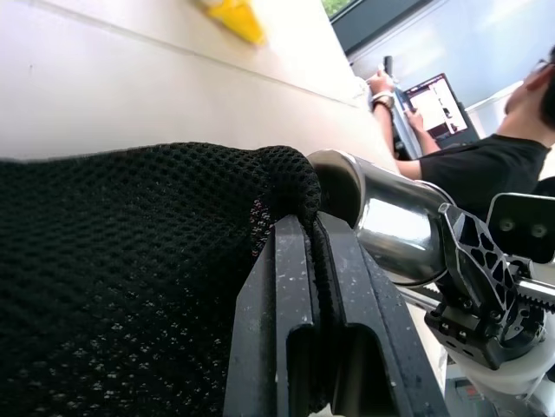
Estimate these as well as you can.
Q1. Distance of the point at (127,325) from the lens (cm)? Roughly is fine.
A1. 8 cm

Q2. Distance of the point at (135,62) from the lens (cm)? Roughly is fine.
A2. 18 cm

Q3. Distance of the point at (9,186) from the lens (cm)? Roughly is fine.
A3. 10 cm

